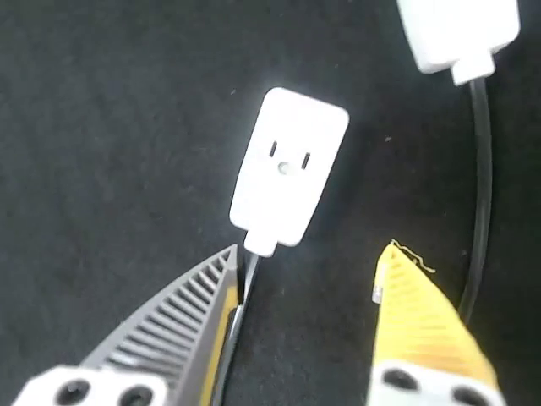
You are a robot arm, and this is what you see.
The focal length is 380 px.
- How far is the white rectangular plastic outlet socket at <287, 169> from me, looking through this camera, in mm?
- 131 mm
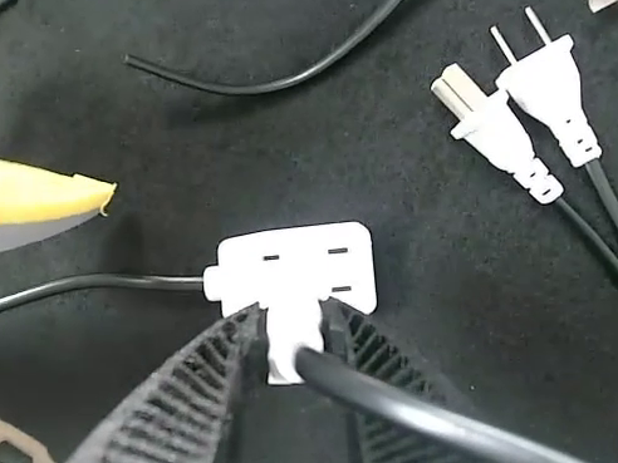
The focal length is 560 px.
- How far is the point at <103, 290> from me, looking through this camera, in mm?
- 203 mm
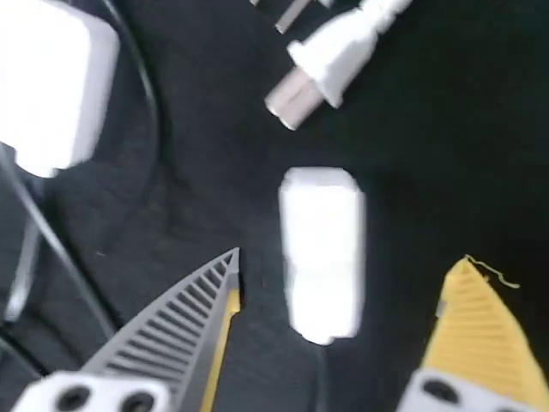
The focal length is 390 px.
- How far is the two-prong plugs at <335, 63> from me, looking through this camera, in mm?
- 136 mm
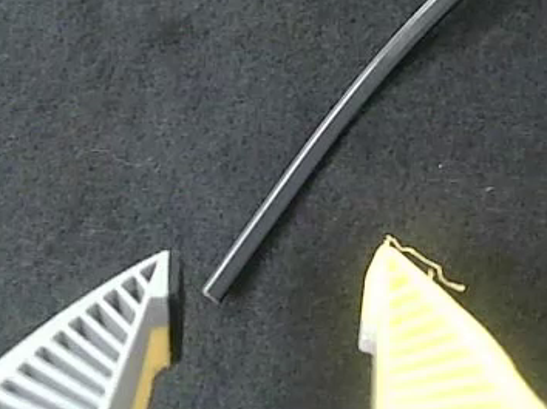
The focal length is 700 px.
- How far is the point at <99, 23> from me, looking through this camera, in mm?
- 181 mm
